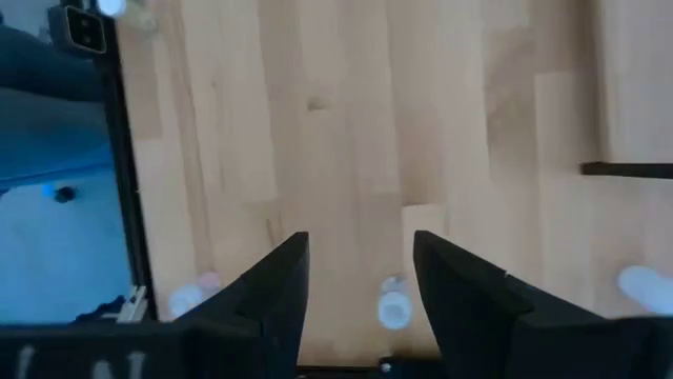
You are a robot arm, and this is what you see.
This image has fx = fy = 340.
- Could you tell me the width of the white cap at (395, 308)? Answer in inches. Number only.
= 1.3
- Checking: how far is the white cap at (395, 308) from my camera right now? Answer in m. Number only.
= 0.331
